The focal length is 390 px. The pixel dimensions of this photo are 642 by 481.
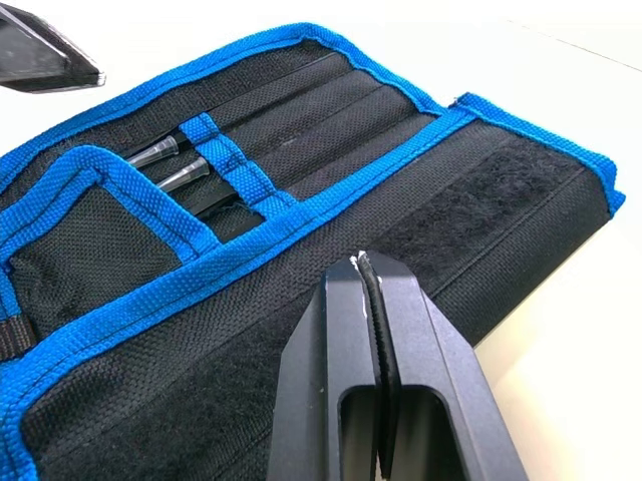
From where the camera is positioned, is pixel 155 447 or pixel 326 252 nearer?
pixel 155 447

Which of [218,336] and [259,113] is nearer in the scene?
[218,336]

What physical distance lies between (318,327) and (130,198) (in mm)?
103

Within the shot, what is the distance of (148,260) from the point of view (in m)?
0.126

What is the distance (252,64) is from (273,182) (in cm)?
7.3

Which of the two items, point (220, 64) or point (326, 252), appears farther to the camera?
point (220, 64)

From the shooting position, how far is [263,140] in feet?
0.498

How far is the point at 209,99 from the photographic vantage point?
16.7cm

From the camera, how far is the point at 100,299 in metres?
0.117

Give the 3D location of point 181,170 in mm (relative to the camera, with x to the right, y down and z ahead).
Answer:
(-52, -24, 146)

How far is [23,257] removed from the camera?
130 mm

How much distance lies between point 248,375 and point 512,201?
3.62 inches

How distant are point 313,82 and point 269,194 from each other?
0.067 metres

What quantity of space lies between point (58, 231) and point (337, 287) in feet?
0.367

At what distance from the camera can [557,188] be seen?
12.1 cm

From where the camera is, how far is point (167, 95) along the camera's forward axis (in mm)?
167

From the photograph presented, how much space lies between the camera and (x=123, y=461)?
87mm

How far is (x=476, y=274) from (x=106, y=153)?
139mm

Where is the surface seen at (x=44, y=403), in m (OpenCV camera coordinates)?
(-0.065, 0.040, 0.092)

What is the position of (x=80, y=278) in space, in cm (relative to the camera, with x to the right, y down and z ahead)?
(-7.5, 1.3, 12.3)

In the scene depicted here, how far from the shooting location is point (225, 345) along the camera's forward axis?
101 millimetres

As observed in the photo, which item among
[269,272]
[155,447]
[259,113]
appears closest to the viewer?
[155,447]

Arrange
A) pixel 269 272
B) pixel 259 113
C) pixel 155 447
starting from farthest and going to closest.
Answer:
pixel 259 113
pixel 269 272
pixel 155 447
